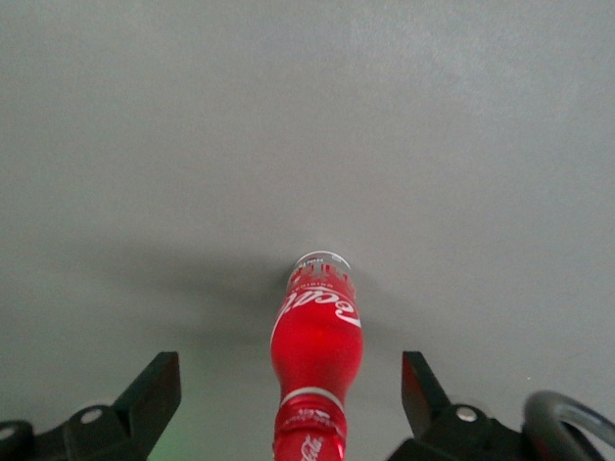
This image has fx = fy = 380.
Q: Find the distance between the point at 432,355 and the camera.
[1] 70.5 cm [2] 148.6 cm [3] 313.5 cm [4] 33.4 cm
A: [4] 33.4 cm
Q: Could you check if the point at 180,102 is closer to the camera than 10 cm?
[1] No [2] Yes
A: [1] No
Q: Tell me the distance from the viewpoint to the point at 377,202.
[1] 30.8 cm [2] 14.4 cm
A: [1] 30.8 cm
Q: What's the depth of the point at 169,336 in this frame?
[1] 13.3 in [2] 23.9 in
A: [1] 13.3 in
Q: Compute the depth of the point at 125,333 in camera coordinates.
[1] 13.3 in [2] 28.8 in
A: [1] 13.3 in
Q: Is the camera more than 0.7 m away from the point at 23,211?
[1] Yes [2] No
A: [2] No
